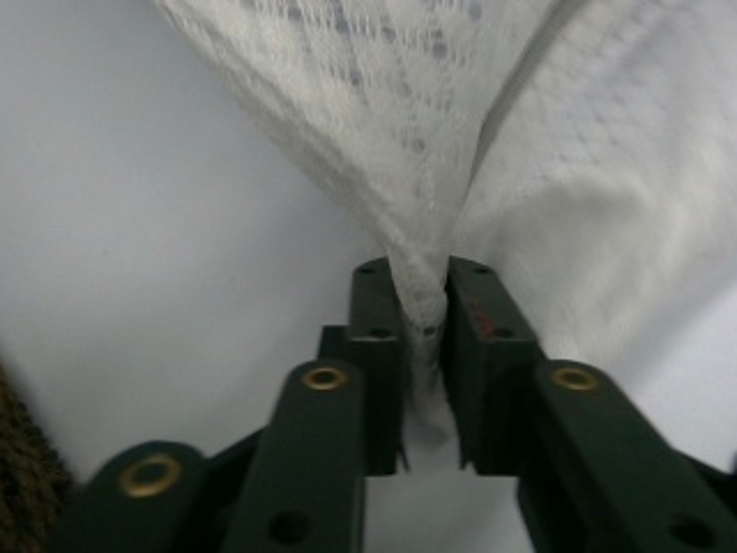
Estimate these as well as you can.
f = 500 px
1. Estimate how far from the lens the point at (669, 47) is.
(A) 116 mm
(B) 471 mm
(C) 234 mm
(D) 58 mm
A
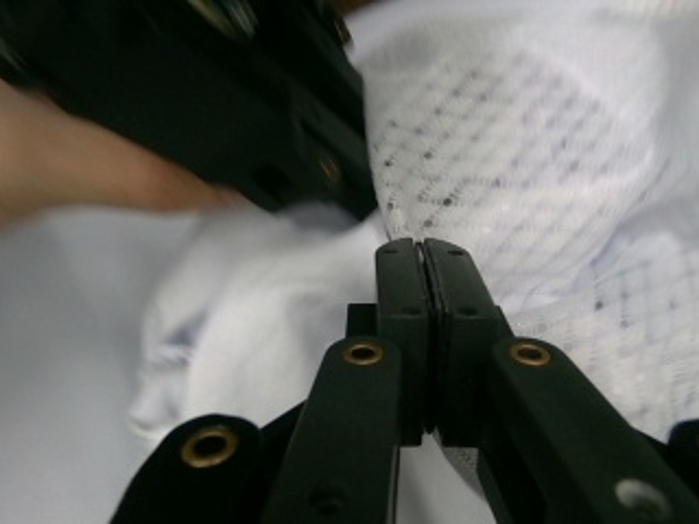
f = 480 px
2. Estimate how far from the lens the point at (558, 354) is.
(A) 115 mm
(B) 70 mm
B
